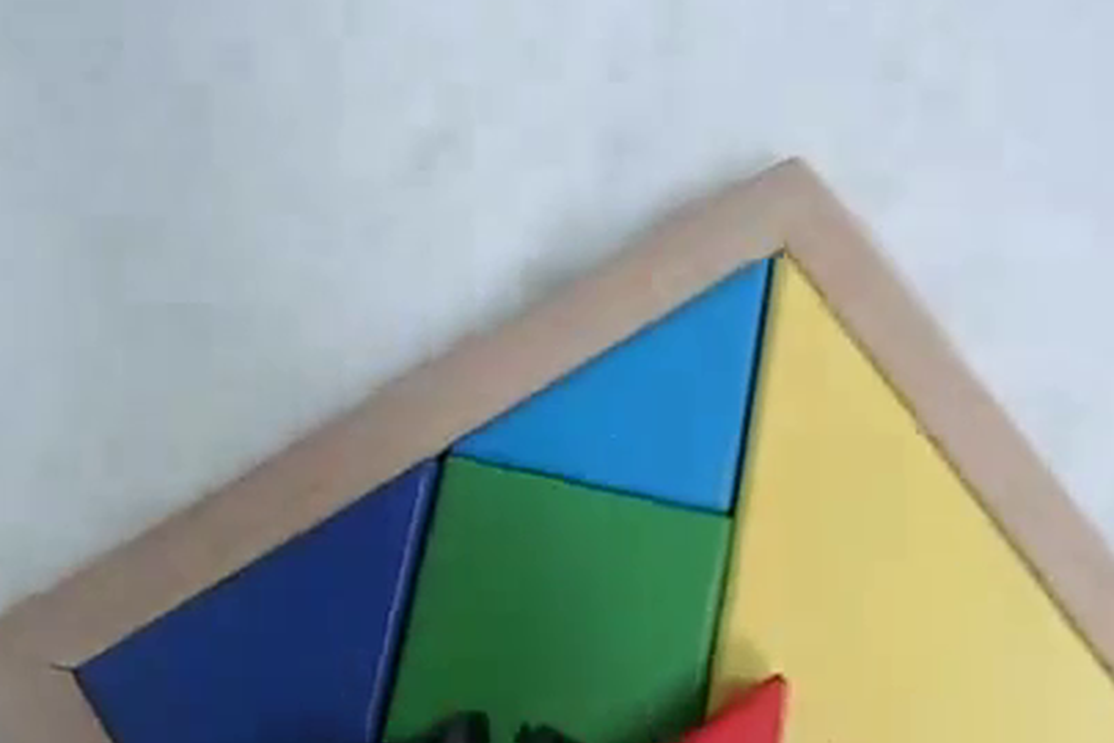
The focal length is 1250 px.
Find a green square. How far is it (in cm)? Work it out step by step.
Location: (562, 609)
Edge pixels: (416, 594), (707, 652)
Apparent size = √((707 - 416)² + (652 - 594)²) = 297 px
True size ≈ 3.7 cm
Distance from the camera = focal length · true size / apparent size = 1250 · 3.7 / 297 = 15.6 cm
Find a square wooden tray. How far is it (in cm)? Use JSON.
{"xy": [273, 499], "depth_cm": 15.9}
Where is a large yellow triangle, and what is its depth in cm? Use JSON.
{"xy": [933, 650], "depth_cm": 15.7}
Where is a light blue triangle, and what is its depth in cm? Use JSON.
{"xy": [645, 403], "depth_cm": 16.1}
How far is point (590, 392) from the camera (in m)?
0.162
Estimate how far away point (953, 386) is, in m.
0.165
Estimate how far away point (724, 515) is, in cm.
15.9
